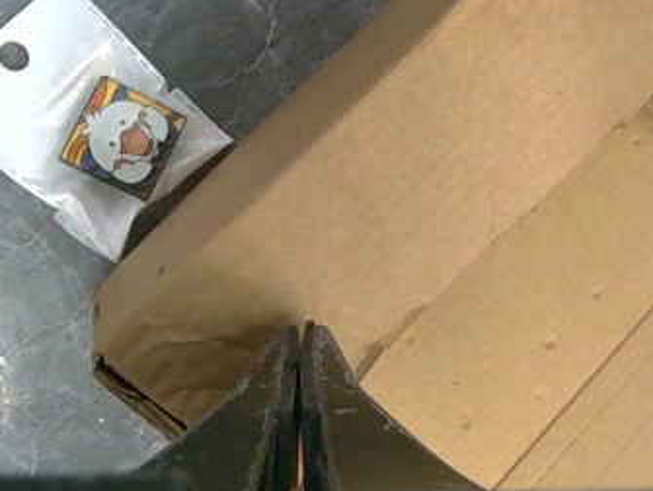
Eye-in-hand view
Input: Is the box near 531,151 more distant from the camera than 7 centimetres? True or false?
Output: True
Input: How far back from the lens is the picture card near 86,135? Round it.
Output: 20 centimetres
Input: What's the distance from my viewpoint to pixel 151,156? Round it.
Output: 21 centimetres
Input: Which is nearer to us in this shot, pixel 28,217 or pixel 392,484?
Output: Pixel 392,484
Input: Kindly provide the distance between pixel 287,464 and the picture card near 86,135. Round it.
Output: 15 centimetres
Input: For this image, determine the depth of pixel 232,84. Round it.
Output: 22 centimetres
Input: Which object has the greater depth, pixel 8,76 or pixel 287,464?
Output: Pixel 8,76
